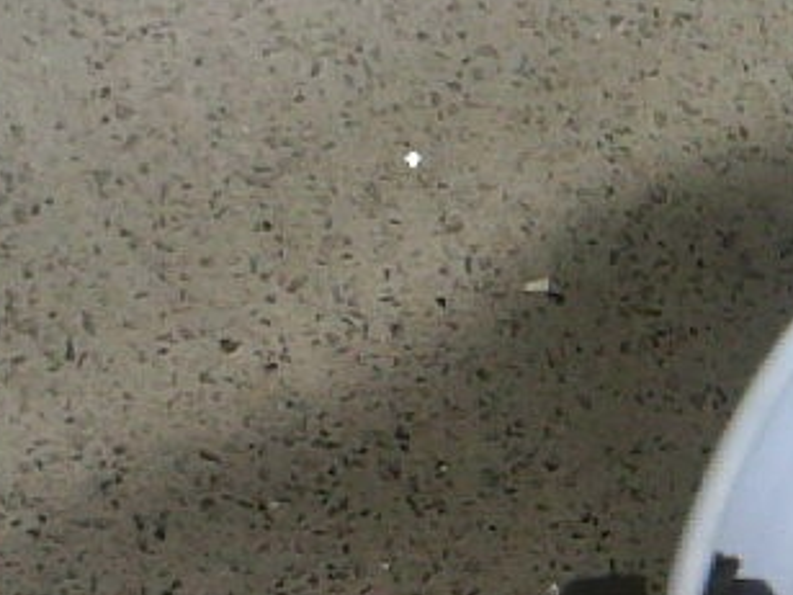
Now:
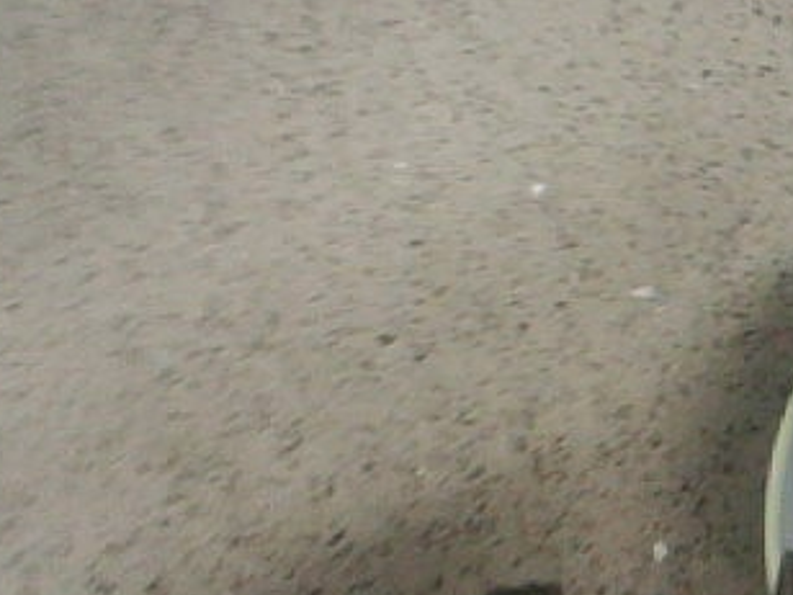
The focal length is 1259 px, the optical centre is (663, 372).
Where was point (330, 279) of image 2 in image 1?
[166, 268]
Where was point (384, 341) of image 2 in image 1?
[234, 343]
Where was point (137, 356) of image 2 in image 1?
out of view
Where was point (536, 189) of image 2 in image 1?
[415, 158]
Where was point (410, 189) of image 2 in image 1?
[263, 157]
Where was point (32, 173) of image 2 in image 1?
out of view
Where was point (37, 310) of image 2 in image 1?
out of view
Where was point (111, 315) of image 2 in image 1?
out of view
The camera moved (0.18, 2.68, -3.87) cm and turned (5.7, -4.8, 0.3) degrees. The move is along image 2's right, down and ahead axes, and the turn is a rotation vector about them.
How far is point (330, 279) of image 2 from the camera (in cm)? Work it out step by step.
Same point in image 1: (166, 268)
Lens distortion: small
With the camera's turn undone = (166, 268) rotated by (-5.7, 4.8, -0.3) degrees = (285, 397)
Shift in y = 397 - 279 = 118 px
Pixels from centre = 397 - 372 = 25 px
Depth = (focal length × move down - pixels from centre × move ahead) / shift = (1259 × 2.68 - 25 × (-3.87)) / 118 = (3374.12 - (-96.75)) / 118 = 3470.87 / 118 = 29.4 cm
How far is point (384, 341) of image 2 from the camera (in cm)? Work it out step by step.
Same point in image 1: (234, 343)
Lens distortion: small
With the camera's turn undone = (234, 343) rotated by (-5.7, 4.8, -0.3) degrees = (348, 470)
Shift in y = 470 - 341 = 129 px
Pixels from centre = 470 - 372 = 98 px
Depth = (focal length × move down - pixels from centre × move ahead) / shift = (1259 × 2.68 - 98 × (-3.87)) / 129 = (3374.12 - (-379.26)) / 129 = 3753.38 / 129 = 29.1 cm
